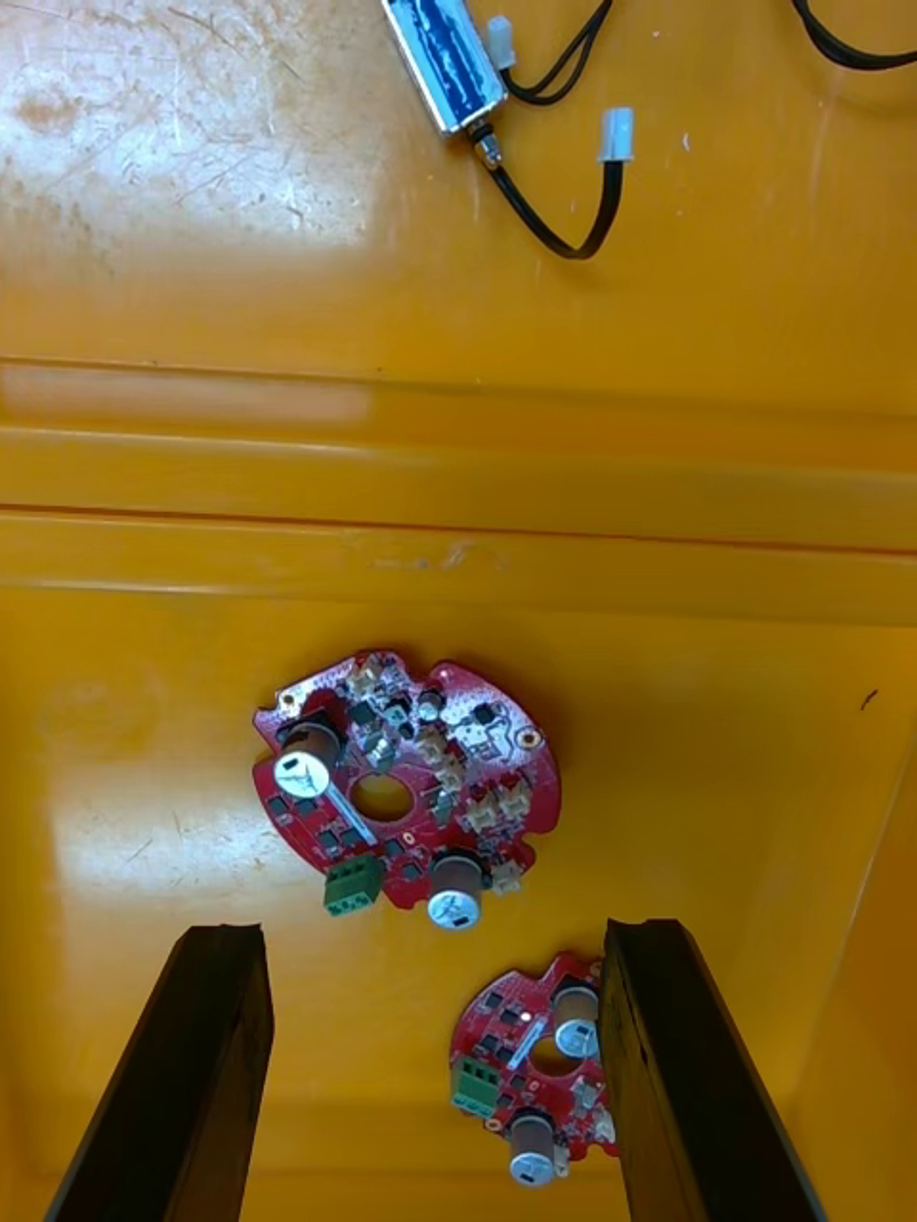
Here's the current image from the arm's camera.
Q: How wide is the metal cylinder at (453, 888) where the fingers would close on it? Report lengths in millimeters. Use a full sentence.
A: The real-world width of the metal cylinder at (453, 888) is close to 14 mm.
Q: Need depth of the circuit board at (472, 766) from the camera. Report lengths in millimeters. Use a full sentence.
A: The circuit board at (472, 766) sits 216 mm from the camera.
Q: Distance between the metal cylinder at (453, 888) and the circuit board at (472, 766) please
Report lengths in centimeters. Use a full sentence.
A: The metal cylinder at (453, 888) and the circuit board at (472, 766) are 3.8 cm apart.
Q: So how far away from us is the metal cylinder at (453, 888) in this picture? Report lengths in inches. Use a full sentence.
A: Seen from the camera, the metal cylinder at (453, 888) lies at a depth of 8.7 in.
